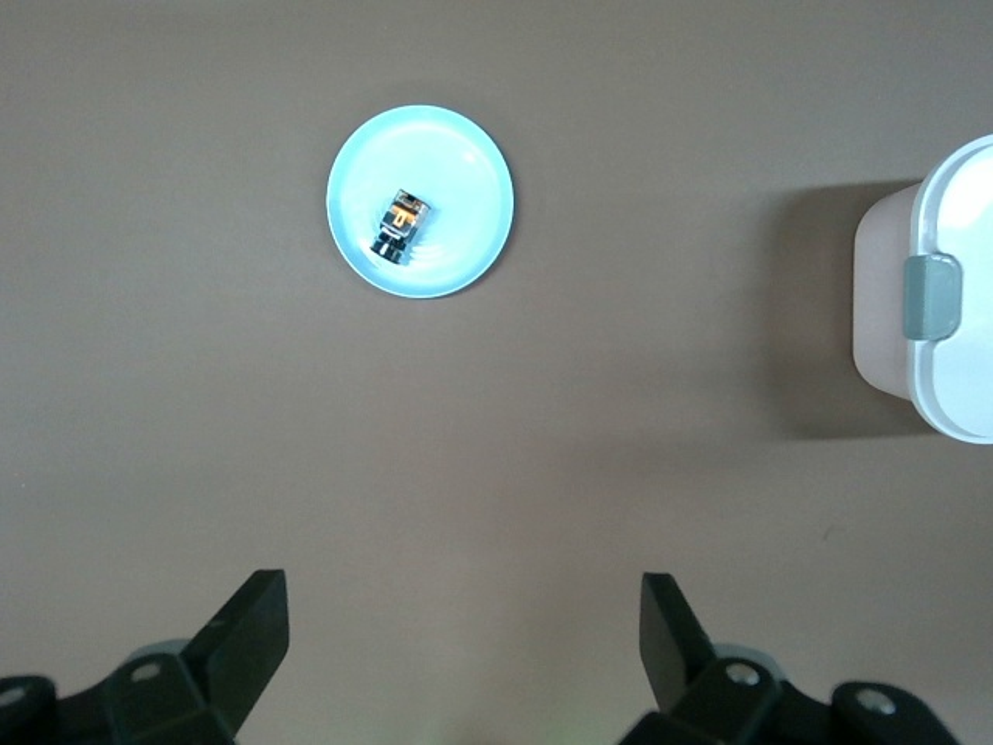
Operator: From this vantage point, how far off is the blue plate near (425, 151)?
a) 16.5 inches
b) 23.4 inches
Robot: b) 23.4 inches
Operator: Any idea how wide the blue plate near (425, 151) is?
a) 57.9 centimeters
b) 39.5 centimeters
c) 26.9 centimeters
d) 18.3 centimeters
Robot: d) 18.3 centimeters
